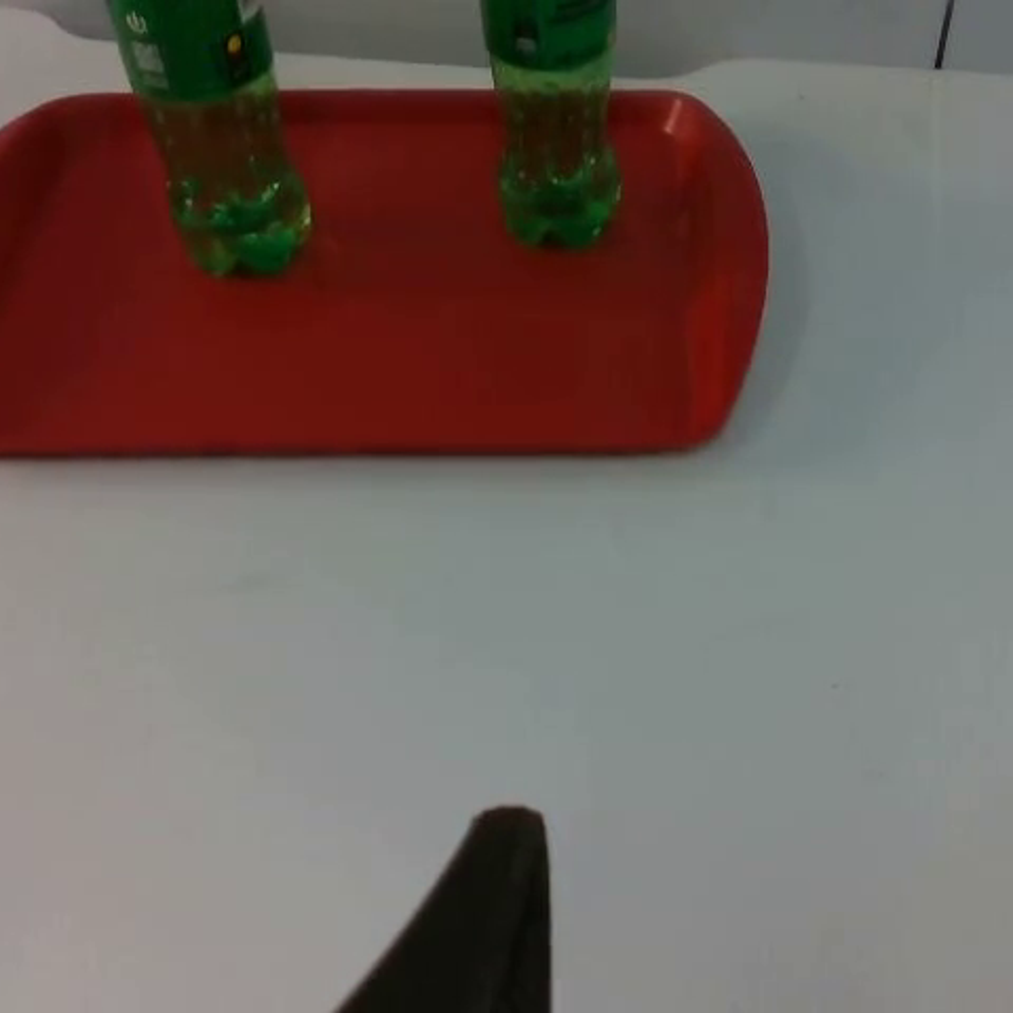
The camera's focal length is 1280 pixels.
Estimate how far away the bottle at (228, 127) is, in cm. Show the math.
True size ~ 5.2 cm
Edges: (159, 145), (278, 115)
Size in the image = sqrt((278 - 159)**2 + (145 - 115)**2) = 123 px
Depth = focal length * true size / size in the image = 1280 * 5.2 / 123 = 54.1 cm
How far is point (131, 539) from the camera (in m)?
0.51
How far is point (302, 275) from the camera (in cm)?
60.9
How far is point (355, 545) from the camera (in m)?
0.50
